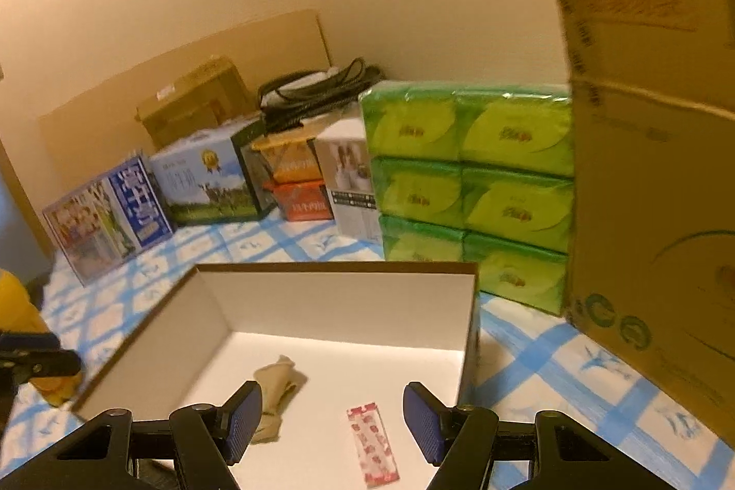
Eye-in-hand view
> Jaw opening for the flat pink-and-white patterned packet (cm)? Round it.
3
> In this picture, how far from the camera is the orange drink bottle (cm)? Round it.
42
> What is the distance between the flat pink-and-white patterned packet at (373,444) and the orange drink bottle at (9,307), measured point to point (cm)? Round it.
53
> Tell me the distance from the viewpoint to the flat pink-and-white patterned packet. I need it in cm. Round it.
34
